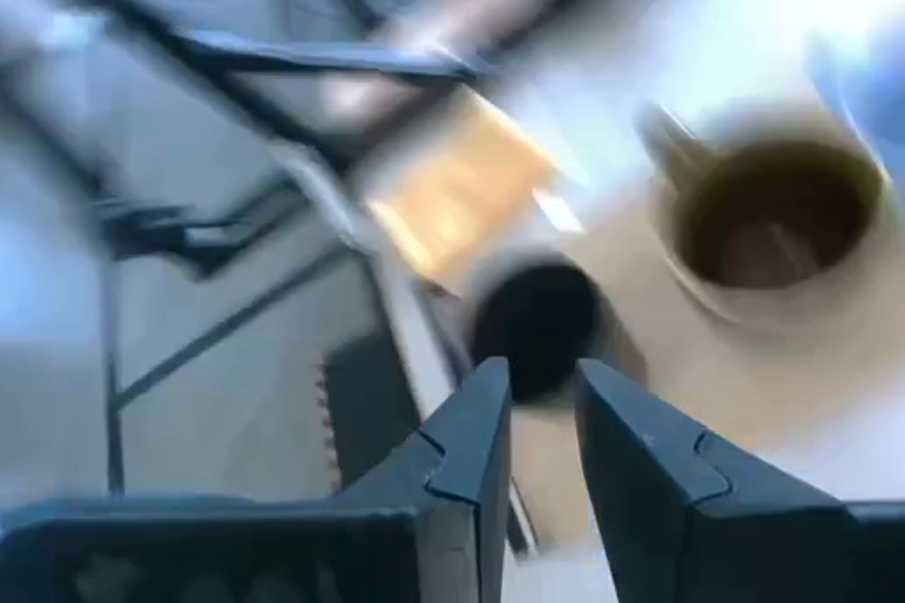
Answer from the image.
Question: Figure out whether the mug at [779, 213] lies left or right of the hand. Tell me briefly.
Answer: The answer is right.

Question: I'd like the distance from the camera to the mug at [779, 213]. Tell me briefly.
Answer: The depth is 35.3cm.

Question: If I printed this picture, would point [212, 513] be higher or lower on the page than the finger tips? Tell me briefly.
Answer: In the picture, point [212, 513] appears lower than the finger tips.

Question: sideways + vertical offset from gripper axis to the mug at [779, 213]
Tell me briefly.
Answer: The gripper should go 16.0cm right and 2.5cm down.

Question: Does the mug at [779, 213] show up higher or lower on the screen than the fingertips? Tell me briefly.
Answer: In the frame, the mug at [779, 213] appears higher than the fingertips.

